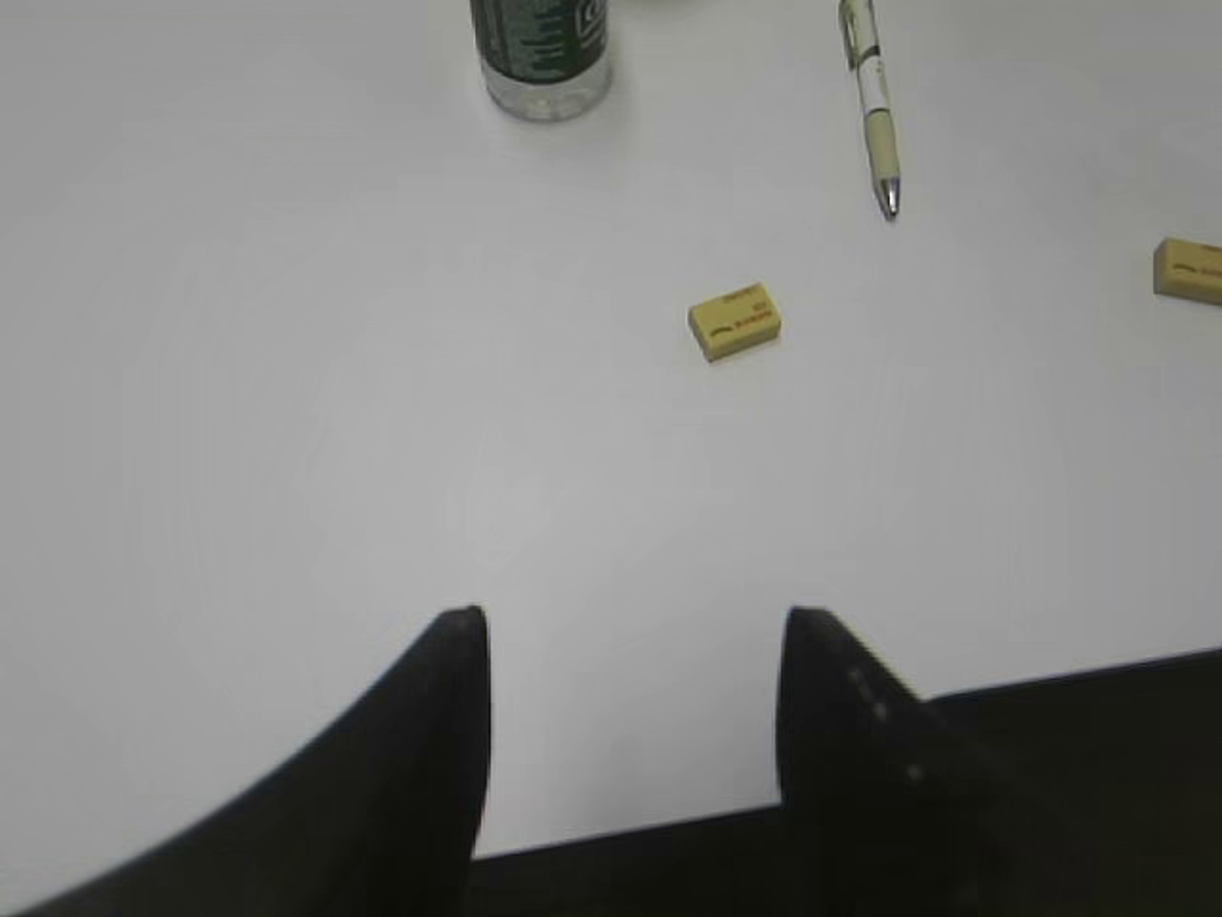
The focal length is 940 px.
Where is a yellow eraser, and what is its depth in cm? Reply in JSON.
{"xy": [732, 323], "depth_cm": 37.1}
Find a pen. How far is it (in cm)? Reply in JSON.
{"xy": [888, 157], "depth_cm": 41.0}
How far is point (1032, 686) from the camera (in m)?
0.320
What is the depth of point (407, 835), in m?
0.082
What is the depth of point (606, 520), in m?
0.346
